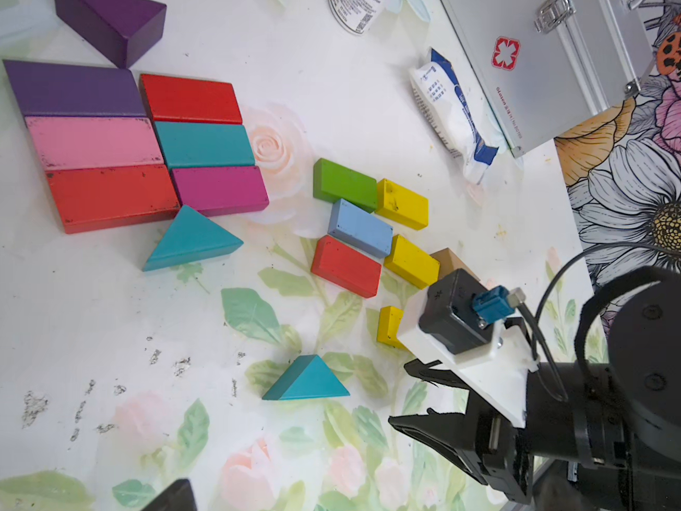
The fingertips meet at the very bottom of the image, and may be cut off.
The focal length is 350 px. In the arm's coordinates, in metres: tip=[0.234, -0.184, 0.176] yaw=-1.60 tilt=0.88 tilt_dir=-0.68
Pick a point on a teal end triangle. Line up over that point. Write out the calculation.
Teal end triangle: pixel (190, 239)
Going straight down, the gripper lands at: (218, 426)
Gap right in the picture ≈ -0.030 m
Gap up in the picture ≈ 0.107 m
Picture right, in the arm's axes = (cos(yaw), sin(yaw)) = (cos(-1.60), sin(-1.60)) = (-0.029, -1.000)
Picture up, in the arm's axes = (-sin(yaw), cos(yaw)) = (1.000, -0.029)
Move = gap right × picture right + gap up × picture up = -0.030 × (-0.029, -1.000) + 0.107 × (1.000, -0.029) = (0.108, 0.027) m
Target = tip + move = (0.234, -0.184) + (0.108, 0.027) = (0.342, -0.157) m
Length of the move = √(0.108² + 0.027²) = 0.111 m
Lined up already (within 0.02 m)? 0.111 ≥ 0.02, so no
